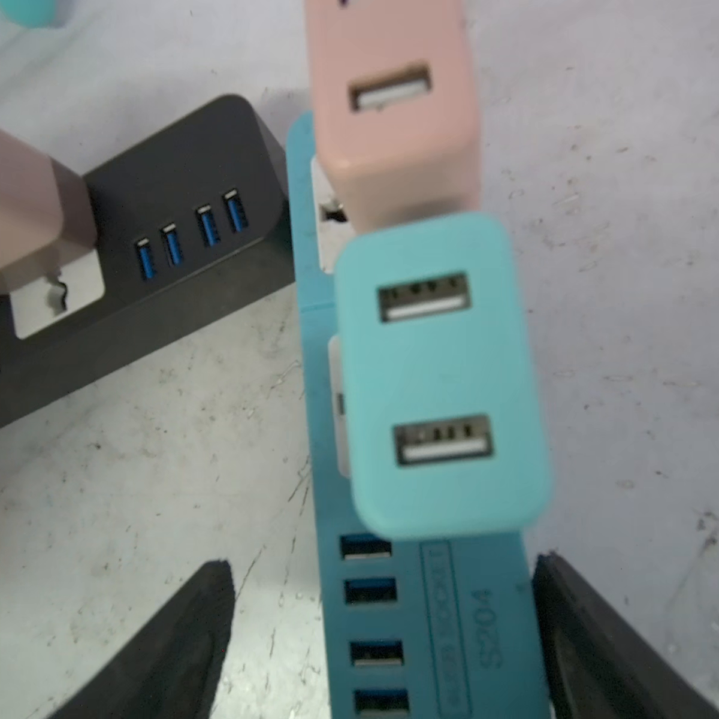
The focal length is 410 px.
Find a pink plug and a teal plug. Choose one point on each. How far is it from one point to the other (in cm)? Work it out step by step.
Pink plug: pixel (394, 105), depth ≈ 6.0 cm
Teal plug: pixel (445, 373), depth ≈ 5.6 cm
Difference across the image ≈ 3.8 cm
Depth difference = 6.0 - 5.6 = 0.4 cm
Straight-line distance = √(difference across the image² + depth difference²) = √(3.8² + 0.4²) = 3.8 cm
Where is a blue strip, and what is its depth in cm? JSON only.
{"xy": [469, 622], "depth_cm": 8.1}
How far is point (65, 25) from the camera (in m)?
0.188
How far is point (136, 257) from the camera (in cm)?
12.3
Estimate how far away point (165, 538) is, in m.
0.140
